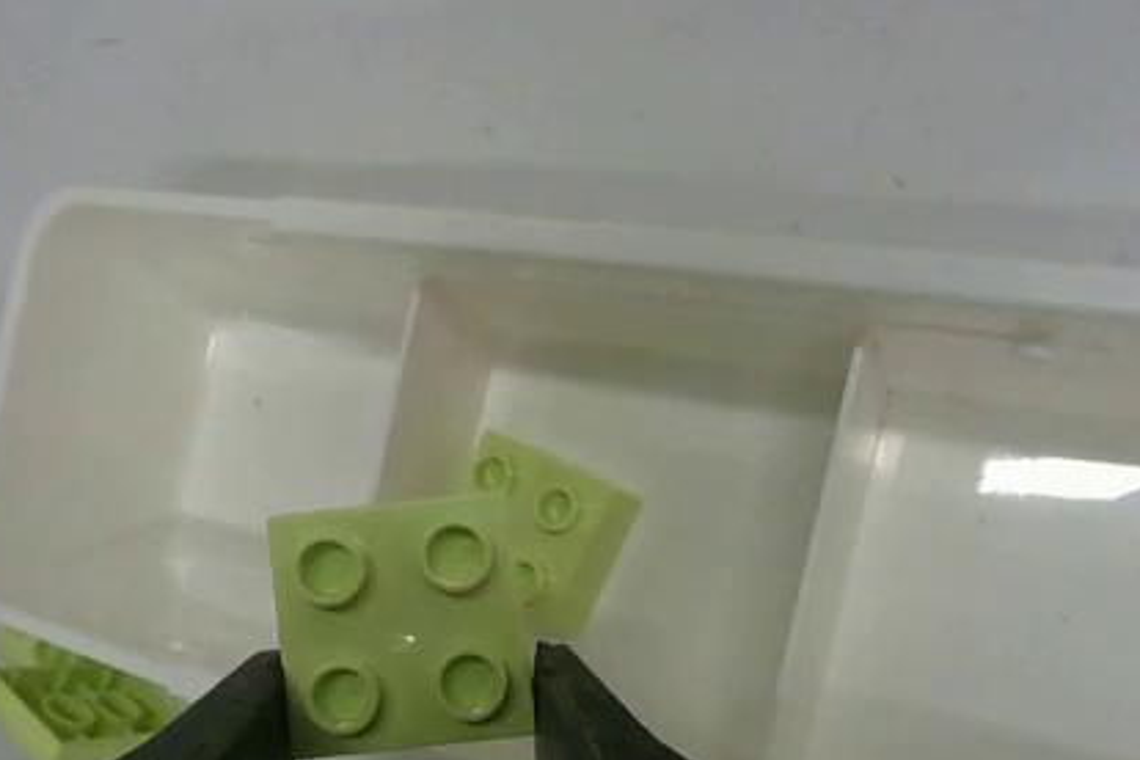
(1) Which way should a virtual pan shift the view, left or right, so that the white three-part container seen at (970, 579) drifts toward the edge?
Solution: Left.
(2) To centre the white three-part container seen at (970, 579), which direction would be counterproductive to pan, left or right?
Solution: Left.
